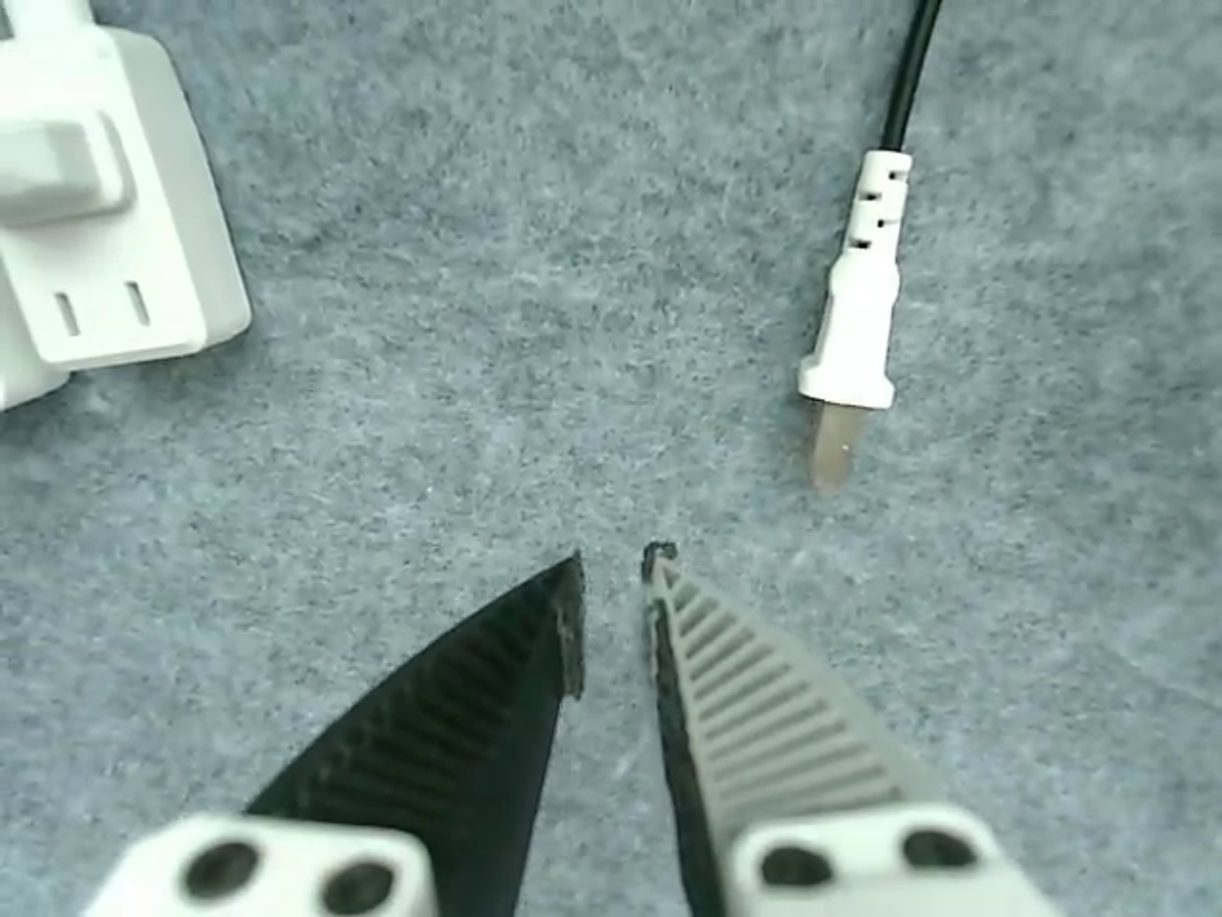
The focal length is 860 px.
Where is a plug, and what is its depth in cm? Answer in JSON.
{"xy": [842, 377], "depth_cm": 13.2}
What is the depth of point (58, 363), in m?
0.14
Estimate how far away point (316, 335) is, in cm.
15.6
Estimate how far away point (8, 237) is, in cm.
13.1
